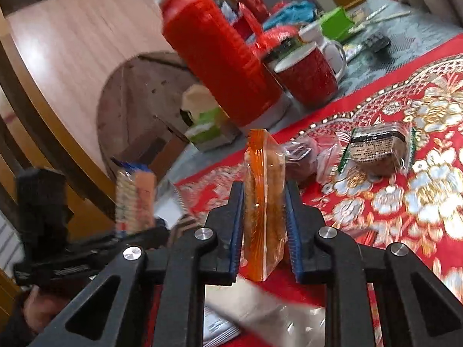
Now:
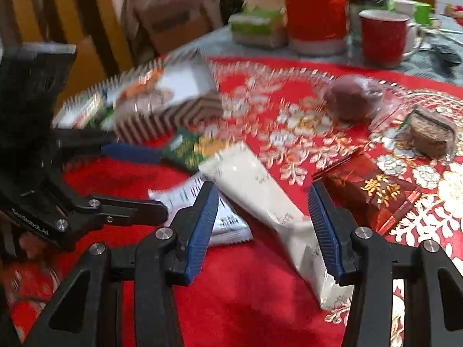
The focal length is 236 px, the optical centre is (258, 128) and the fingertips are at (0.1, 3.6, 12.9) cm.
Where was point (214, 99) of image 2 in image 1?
[189, 222]
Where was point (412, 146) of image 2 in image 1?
[365, 176]
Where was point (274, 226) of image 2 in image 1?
[255, 329]
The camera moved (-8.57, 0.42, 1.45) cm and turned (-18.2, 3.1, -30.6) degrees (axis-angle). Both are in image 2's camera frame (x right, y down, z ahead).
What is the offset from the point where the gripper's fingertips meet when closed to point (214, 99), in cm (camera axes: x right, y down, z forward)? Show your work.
Match in image 1: (189, 222)
Lens distortion: too large to triangulate
Depth by eye ≈ 28.1 cm
Right of the camera = (x - centre x) · depth / focal length = (214 - 258) · 28.1 / 236 = -5.2 cm
Down from the camera = (y - centre y) · depth / focal length = (99 - 128) · 28.1 / 236 = -3.5 cm
Offset = (right, down, depth) - fingertips = (-5.2, -3.5, 28.1) - (0.1, 3.6, 12.9) = (-5.3, -7.1, 15.2) cm
Between the fingers? no
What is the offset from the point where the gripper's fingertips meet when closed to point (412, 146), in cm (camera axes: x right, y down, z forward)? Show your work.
Match in image 1: (365, 176)
Lens distortion: too large to triangulate
Depth by eye ≈ 20.2 cm
Right of the camera ≈ 15.5 cm
Down from the camera ≈ 1.8 cm
Offset = (right, down, depth) - fingertips = (15.5, 1.8, 20.2) - (0.1, 3.6, 12.9) = (15.4, -1.8, 7.3) cm
Between the fingers? no
